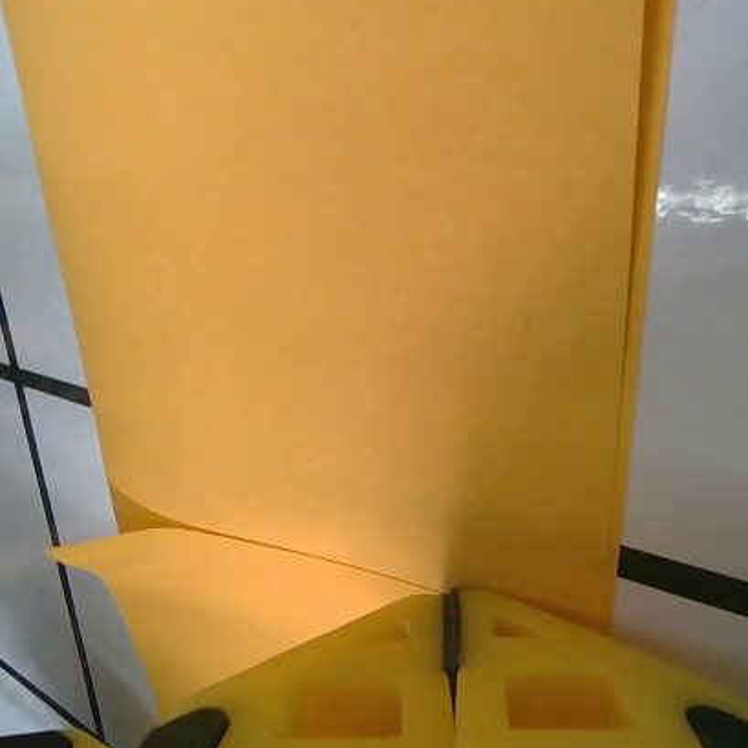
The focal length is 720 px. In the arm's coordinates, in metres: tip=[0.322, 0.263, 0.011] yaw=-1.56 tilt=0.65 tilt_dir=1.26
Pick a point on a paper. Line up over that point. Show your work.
Paper: pixel (335, 149)
Spot straight below the gripper: (463, 626)
Error right in the picture: about -0.014 m
Error up in the picture: about 0.060 m
Picture right, in the arm's axes = (cos(yaw), sin(yaw)) = (cos(-1.56), sin(-1.56)) = (0.011, -1.000)
Picture up, in the arm's axes = (-sin(yaw), cos(yaw)) = (1.000, 0.011)
Move = error right * picture right + error up * picture up = -0.014 * (0.011, -1.000) + 0.060 * (1.000, 0.011) = (0.060, 0.015) m
Goal = tip + move = (0.322, 0.263) + (0.060, 0.015) = (0.382, 0.278) m
Distance to move = sqrt(0.060^2 + 0.015^2) = 0.062 m
Lined up before moving (within 0.02 m)? 0.062 >= 0.02, so no
